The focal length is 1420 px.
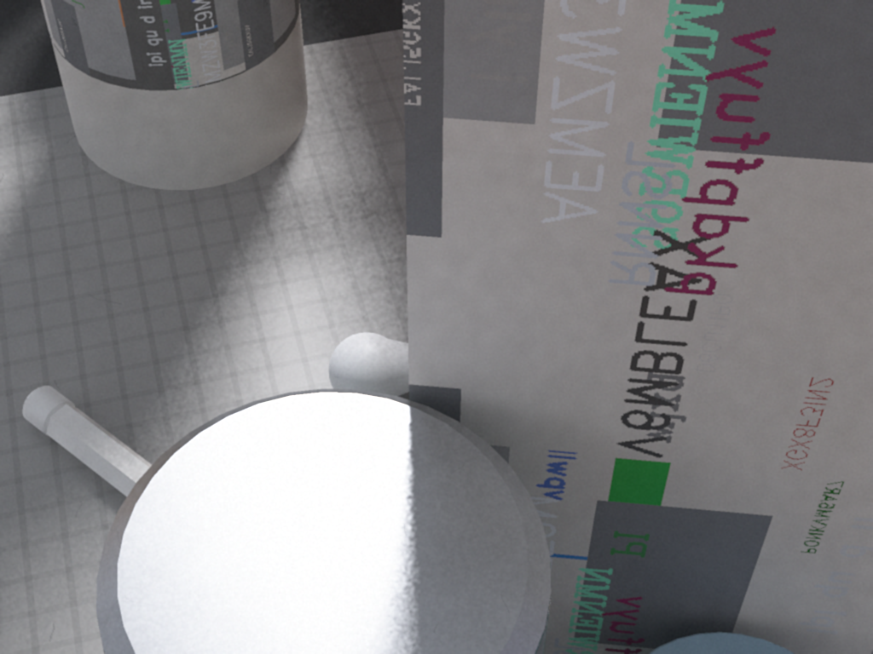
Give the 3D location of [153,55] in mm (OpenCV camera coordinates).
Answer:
(-80, -76, 398)

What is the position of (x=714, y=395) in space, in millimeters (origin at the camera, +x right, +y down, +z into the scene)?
(48, 12, 245)

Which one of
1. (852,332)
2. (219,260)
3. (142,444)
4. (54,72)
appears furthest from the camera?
(54,72)

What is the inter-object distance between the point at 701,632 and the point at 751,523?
45 millimetres

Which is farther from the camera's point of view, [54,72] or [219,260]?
[54,72]

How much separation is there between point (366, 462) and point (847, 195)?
9.0cm

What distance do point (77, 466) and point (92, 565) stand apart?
0.03 m

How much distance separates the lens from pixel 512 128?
20.3cm

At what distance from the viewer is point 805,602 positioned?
0.968 ft

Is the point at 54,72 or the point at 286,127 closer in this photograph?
the point at 286,127

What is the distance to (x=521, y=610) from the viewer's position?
0.22 meters

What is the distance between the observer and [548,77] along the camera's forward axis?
195mm

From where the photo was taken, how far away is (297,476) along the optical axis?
0.24m

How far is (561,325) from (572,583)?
0.08 meters

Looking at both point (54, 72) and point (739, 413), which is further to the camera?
point (54, 72)

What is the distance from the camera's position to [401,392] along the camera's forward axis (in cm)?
37.8

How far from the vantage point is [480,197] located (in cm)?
21.4

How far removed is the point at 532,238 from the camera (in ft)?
0.72

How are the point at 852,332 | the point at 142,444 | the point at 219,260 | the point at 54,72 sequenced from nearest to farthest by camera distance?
1. the point at 852,332
2. the point at 142,444
3. the point at 219,260
4. the point at 54,72

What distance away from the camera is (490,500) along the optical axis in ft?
0.77

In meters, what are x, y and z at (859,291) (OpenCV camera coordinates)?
(0.066, -0.006, 0.222)

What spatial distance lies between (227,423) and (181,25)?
0.591ft

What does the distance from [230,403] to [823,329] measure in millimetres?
197
